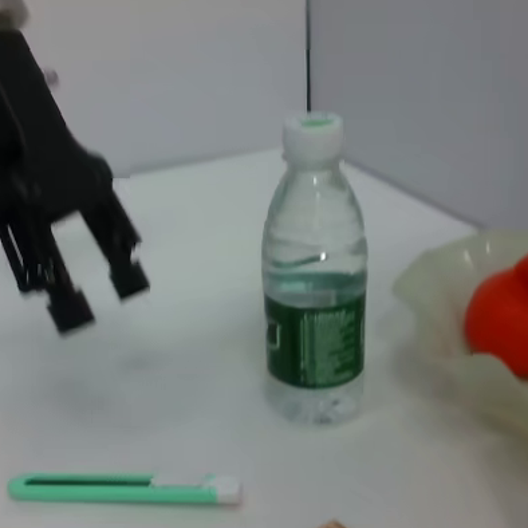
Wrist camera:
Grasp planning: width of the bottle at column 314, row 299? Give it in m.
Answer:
Roughly 0.058 m.
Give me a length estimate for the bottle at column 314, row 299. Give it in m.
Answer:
close to 0.180 m
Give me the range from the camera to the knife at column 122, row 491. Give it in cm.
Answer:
About 42.9 cm from the camera.
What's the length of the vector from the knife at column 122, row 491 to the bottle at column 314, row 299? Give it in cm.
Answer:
They're about 14.5 cm apart.
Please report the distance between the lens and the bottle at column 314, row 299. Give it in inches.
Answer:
Approximately 17.5 in.
